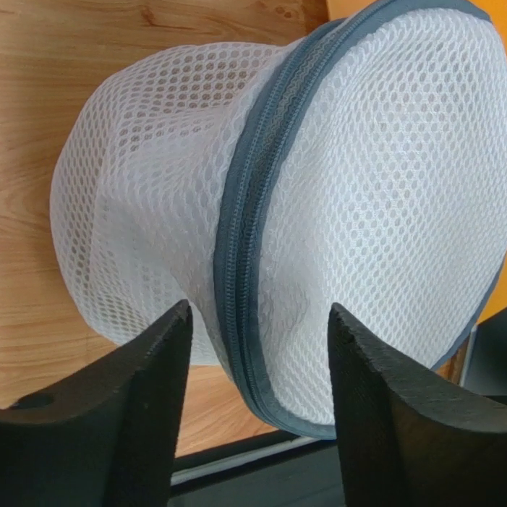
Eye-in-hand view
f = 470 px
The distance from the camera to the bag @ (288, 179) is 5 inches.
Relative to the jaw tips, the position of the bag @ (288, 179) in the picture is higher.
